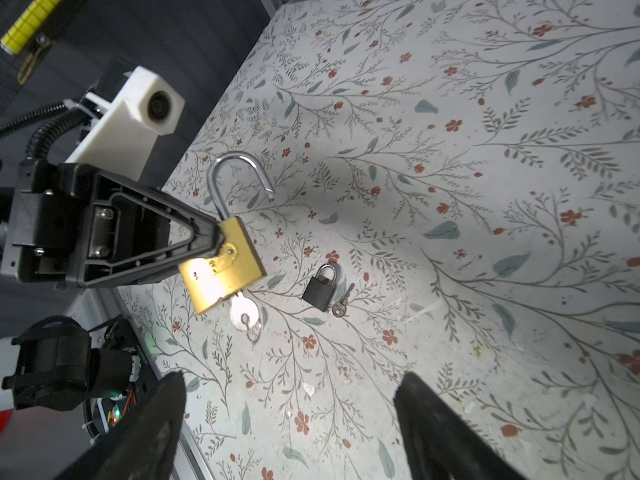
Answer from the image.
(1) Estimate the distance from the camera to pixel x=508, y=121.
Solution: About 12 inches.
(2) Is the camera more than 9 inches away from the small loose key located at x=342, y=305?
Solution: Yes.
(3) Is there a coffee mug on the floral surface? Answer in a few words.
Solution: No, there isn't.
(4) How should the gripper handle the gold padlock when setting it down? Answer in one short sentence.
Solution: Keep a firm grip on its body and lower it gently so the key hanging below isn't bent.
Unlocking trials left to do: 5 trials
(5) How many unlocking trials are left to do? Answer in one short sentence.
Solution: There are 5 trials left to do.
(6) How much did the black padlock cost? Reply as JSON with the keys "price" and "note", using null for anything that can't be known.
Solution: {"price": null, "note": "The photo doesn't show what the black padlock cost."}
